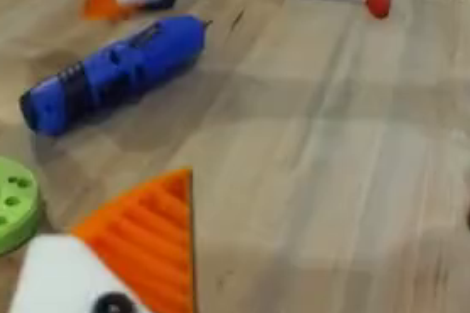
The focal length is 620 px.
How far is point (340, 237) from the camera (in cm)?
41.6
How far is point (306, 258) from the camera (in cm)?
40.0
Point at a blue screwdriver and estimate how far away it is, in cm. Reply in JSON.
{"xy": [127, 68], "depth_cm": 52.0}
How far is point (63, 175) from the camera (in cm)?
45.4
